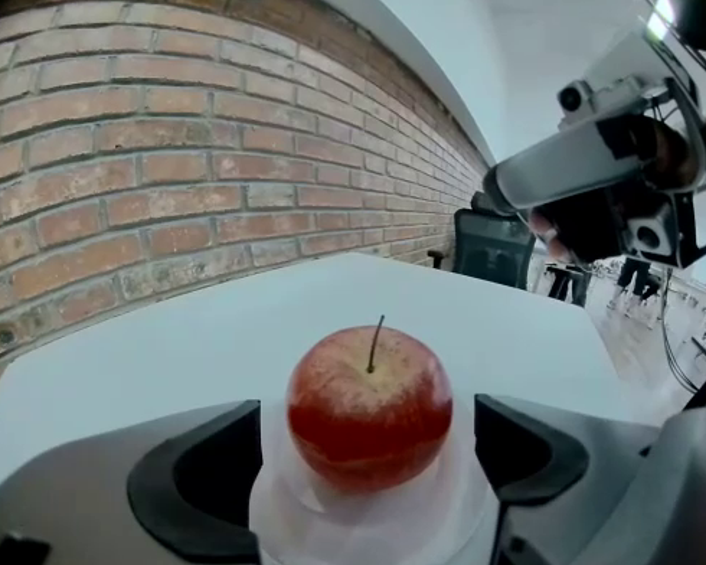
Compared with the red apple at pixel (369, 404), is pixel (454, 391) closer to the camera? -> no
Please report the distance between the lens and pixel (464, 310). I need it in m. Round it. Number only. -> 0.29
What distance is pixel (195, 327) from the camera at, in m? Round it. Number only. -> 0.24
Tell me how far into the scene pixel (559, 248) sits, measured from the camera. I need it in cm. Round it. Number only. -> 11
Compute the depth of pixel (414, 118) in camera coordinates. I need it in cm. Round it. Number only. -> 76
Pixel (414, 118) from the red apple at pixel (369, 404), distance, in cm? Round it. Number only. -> 102
